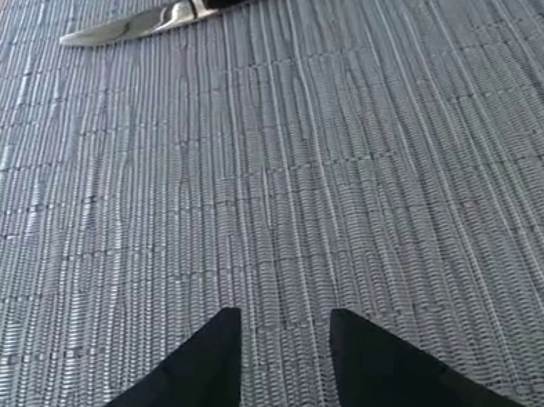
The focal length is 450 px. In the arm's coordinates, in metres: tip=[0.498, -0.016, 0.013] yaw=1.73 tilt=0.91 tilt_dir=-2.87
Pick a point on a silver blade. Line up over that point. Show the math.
Silver blade: at (136, 21)
Where the gripper would land: (287, 349)
Gap right in the picture: about -0.059 m
Gap up in the picture: about 0.153 m
Picture right, in the arm's axes = (cos(yaw), sin(yaw)) = (cos(1.73), sin(1.73)) = (-0.159, 0.987)
Picture up, in the arm's axes = (-sin(yaw), cos(yaw)) = (-0.987, -0.159)
Move = gap right * picture right + gap up * picture up = -0.059 * (-0.159, 0.987) + 0.153 * (-0.987, -0.159) = (-0.142, -0.083) m
Target = tip + move = (0.498, -0.016) + (-0.142, -0.083) = (0.356, -0.099) m
Length of the move = sqrt((-0.142)^2 + (-0.083)^2) = 0.164 m
Lined up before moving (within 0.02 m)? 0.164 >= 0.02, so no
